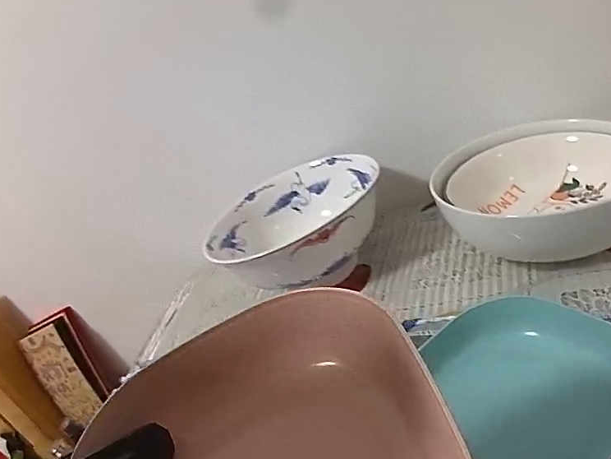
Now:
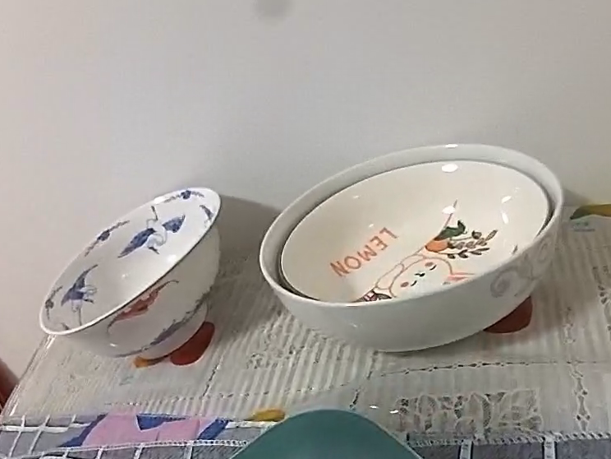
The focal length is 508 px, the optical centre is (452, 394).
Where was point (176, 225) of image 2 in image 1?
[320, 188]
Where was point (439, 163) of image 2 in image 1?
[562, 133]
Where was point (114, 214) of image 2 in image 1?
[259, 180]
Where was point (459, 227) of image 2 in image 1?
[574, 183]
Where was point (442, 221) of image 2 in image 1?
[561, 178]
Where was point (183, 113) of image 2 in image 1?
[328, 91]
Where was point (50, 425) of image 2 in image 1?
hidden
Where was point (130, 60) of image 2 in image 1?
[277, 45]
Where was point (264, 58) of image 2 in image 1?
[405, 48]
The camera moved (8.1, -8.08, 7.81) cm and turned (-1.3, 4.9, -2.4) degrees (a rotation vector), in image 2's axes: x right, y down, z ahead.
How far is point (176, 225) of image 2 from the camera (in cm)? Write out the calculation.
Same point in image 1: (320, 188)
Lens distortion: too large to triangulate
Estimated depth ≈ 39.6 cm
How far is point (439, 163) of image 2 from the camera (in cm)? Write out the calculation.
Same point in image 1: (562, 133)
Lens distortion: too large to triangulate
Estimated depth ≈ 36.4 cm
